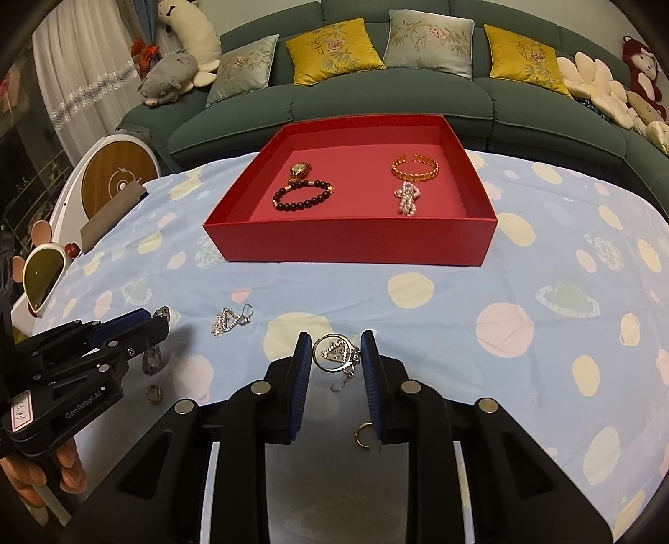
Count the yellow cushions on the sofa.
two
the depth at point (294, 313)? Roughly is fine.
19 cm
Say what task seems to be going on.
Pieces of jewelry seem to be getting picked up from the table and sorted into a box.
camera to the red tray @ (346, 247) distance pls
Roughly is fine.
20 cm
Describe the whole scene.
A black gripper holds a silver-colored piece of jewelry above a table covered with a light blue, spotted cloth, with more jewelry lying around and in an open red box. A second gripper held by a hand is at the left. Behind the table is a dark green sofa with cushions and plush toys.
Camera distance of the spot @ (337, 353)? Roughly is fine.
17 cm
